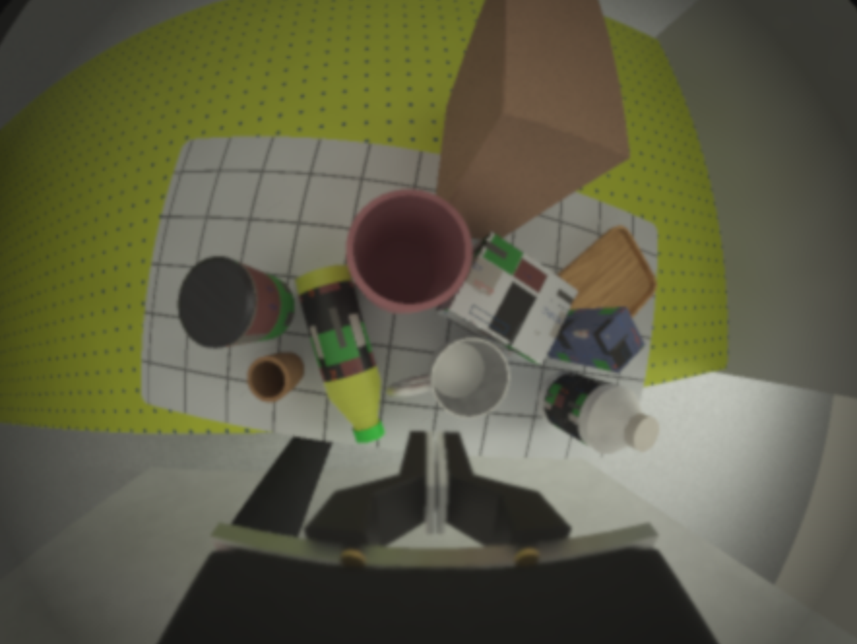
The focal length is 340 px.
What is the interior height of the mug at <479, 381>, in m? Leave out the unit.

0.056

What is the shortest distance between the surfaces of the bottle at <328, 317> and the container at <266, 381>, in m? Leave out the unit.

0.019

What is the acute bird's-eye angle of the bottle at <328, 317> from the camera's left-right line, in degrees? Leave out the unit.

74

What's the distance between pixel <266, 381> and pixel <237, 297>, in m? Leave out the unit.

0.115

